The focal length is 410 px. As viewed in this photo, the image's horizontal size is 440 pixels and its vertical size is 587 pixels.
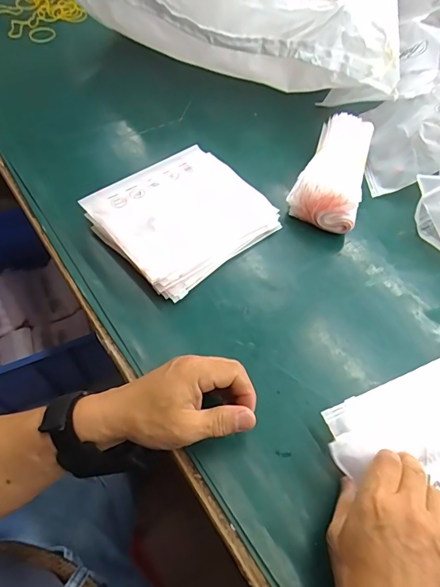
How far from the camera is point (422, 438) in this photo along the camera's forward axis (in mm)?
392

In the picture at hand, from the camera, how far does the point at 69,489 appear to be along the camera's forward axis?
1.735 feet

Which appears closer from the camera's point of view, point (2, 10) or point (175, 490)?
point (2, 10)

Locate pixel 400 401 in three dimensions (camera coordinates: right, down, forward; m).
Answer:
(0.180, 0.108, 0.408)

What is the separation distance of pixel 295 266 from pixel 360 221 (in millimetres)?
127

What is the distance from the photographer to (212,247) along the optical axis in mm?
496

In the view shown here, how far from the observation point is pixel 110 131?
0.63 m

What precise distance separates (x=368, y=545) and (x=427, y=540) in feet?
0.13

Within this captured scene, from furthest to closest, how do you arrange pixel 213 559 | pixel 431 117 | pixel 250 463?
pixel 213 559, pixel 431 117, pixel 250 463

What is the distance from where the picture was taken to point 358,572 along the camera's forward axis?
0.28 metres

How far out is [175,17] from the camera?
0.61 metres

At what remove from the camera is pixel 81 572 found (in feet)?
1.34

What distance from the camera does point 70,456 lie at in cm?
35.0

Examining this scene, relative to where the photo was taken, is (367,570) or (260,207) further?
(260,207)

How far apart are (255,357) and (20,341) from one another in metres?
0.97

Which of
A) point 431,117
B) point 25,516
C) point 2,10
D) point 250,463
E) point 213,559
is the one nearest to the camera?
point 250,463

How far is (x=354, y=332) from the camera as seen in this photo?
46.8 cm

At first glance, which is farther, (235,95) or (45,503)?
(235,95)

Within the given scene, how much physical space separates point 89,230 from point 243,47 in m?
0.36

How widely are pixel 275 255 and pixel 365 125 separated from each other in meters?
0.26

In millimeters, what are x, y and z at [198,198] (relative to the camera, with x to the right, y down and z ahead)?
(-29, -123, 533)

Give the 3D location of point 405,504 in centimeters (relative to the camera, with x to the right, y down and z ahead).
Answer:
(13.3, 15.1, 29.3)

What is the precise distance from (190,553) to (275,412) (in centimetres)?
82.3
